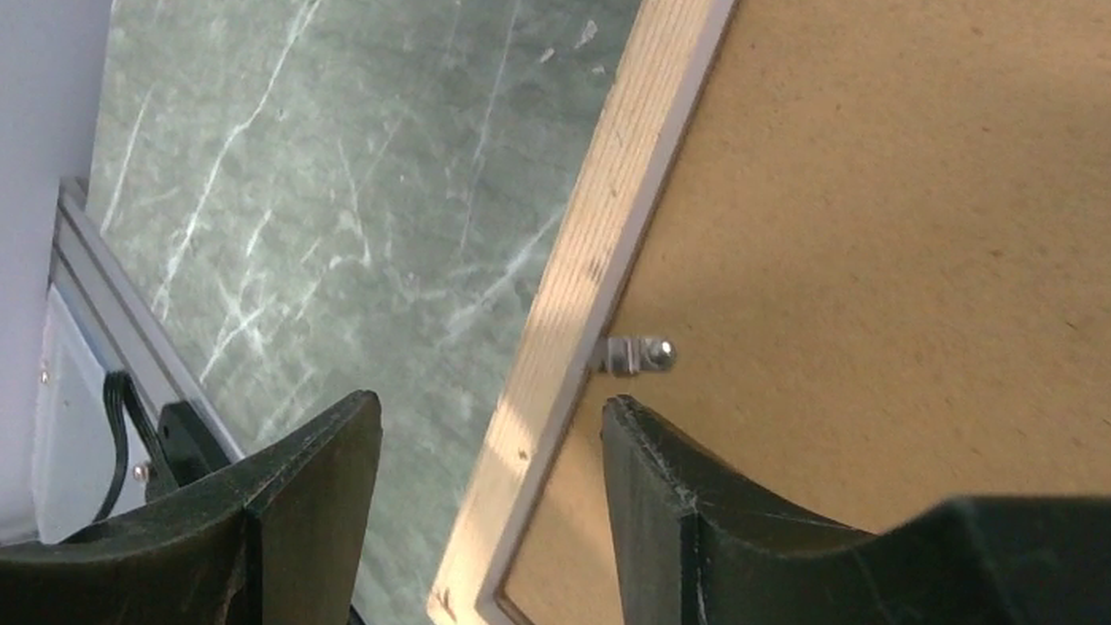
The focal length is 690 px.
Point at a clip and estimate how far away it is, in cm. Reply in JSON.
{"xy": [634, 355], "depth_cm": 15.2}
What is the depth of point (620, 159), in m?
0.144
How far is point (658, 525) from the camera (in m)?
0.090
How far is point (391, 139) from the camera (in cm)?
22.0
